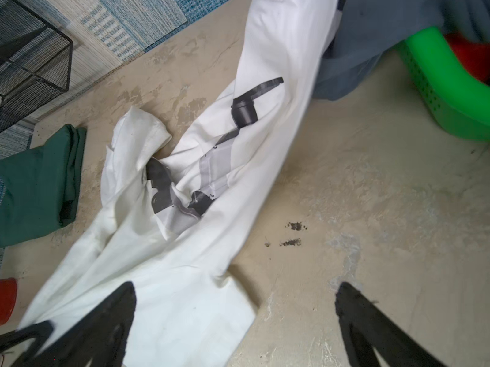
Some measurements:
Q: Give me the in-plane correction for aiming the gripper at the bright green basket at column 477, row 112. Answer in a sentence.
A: The end effector points straight at the bright green basket at column 477, row 112 after shifting 14.2 cm right and 6.7 cm up.
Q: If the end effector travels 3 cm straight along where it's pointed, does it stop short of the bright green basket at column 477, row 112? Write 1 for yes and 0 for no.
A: 1
